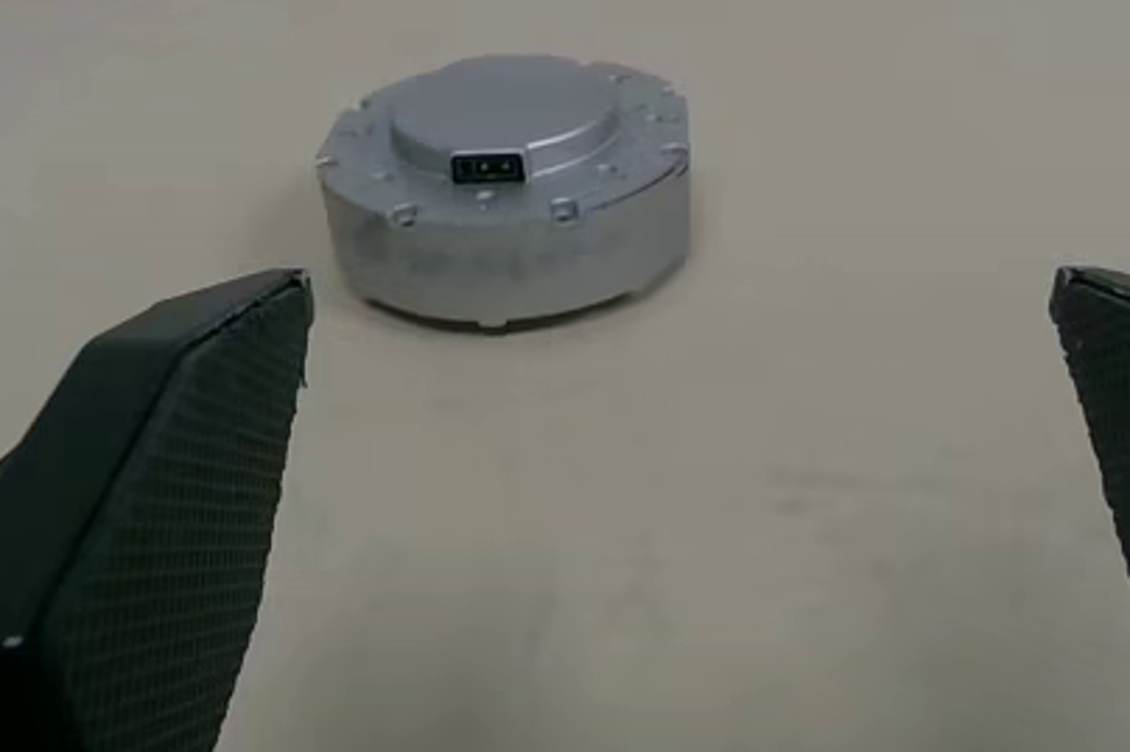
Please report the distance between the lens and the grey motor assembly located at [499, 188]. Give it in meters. ~0.233 meters
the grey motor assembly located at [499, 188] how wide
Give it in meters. ~0.080 meters
